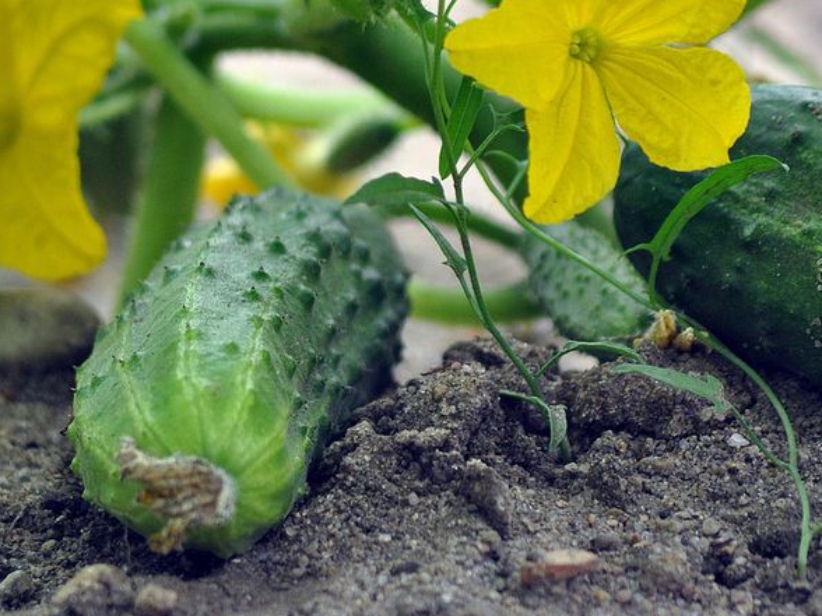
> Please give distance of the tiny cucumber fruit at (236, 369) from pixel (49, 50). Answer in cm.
8.2 cm.
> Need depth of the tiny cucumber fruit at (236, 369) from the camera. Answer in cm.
29.1 cm.
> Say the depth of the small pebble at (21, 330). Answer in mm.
352 mm.
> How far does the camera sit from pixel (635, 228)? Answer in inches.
13.0 in.
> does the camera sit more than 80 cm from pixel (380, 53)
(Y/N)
N.
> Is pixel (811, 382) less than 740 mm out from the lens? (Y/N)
Y.
